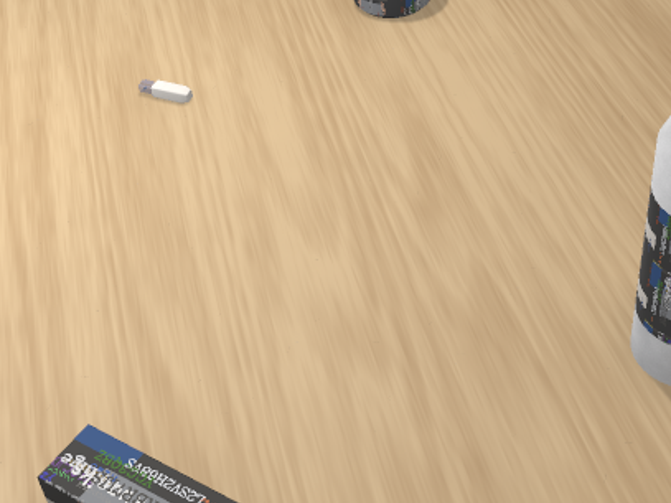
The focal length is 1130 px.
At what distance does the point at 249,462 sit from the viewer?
2.520ft

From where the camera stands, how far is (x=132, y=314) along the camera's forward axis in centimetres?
87.4

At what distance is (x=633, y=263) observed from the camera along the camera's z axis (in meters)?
0.869

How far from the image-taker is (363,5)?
114.3 centimetres

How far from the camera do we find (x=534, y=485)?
0.736 metres

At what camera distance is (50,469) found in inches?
28.94

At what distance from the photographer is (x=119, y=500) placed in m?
0.714

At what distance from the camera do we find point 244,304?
0.872 m

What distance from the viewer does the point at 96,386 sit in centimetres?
82.6
